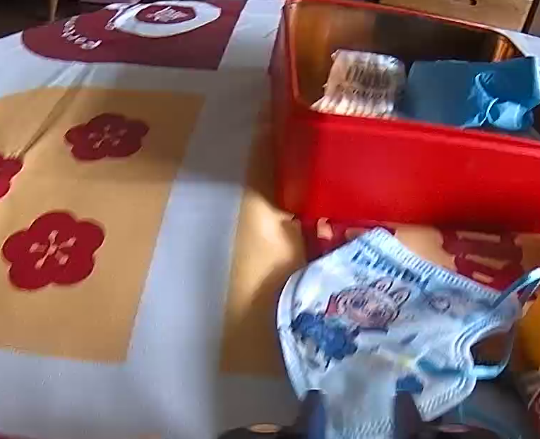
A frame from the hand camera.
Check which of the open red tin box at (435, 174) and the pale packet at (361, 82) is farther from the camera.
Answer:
pale packet
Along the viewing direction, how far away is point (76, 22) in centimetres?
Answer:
46.3
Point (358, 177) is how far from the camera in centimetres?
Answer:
25.9
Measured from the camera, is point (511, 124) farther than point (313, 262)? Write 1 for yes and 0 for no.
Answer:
1
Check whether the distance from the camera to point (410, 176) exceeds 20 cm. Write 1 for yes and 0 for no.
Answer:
1
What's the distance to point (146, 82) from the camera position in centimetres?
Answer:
37.9
